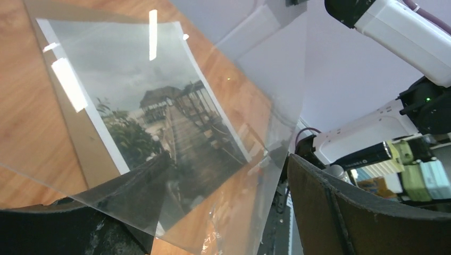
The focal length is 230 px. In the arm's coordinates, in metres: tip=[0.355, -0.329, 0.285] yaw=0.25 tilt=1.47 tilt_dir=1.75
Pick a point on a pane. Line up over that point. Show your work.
Pane: pixel (171, 93)
Where the gripper would land: (106, 218)
Gap right in the image ≈ 0.059 m
Gap up in the image ≈ 0.265 m
Image right, in the arm's axes = (cos(yaw), sin(yaw)) = (cos(0.25), sin(0.25)) = (0.969, 0.247)
Image up, in the arm's axes = (-sin(yaw), cos(yaw)) = (-0.247, 0.969)
Move = gap right × image right + gap up × image up = 0.059 × (0.969, 0.247) + 0.265 × (-0.247, 0.969) = (-0.008, 0.271) m
New position = tip + move = (0.355, -0.329) + (-0.008, 0.271) = (0.347, -0.058) m
Length of the move = √((-0.008)² + 0.271²) = 0.271 m
Lined up to begin with (within 0.02 m)? 0.271 ≥ 0.02, so no
